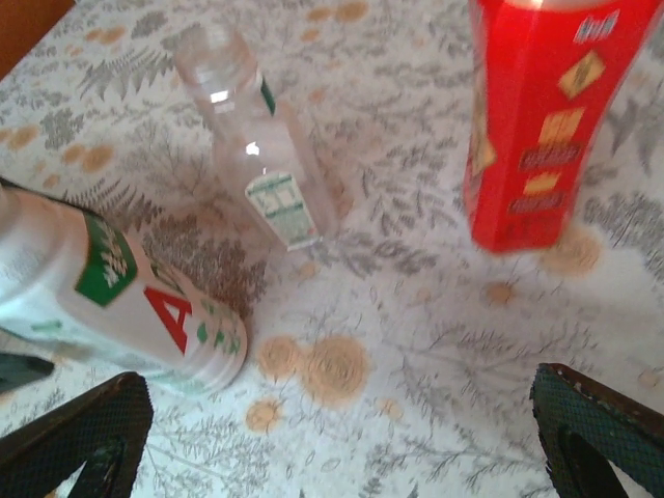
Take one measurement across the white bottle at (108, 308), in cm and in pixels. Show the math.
Real size ≈ 5.6 cm
Edge pixels: (90, 358), (134, 242)
Size in pixels = √((134 - 90)² + (358 - 242)²) = 124 px
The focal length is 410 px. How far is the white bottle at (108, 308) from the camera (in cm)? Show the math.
Depth = focal length × real size / size in pixels = 410 × 5.6 / 124 = 18.5 cm
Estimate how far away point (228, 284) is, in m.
0.320
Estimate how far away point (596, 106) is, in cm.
16.5
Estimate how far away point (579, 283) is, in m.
0.255
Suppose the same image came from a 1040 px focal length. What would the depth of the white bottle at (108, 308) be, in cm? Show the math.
Depth = focal length × real size / size in pixels = 1040 × 5.6 / 124 = 47.0 cm
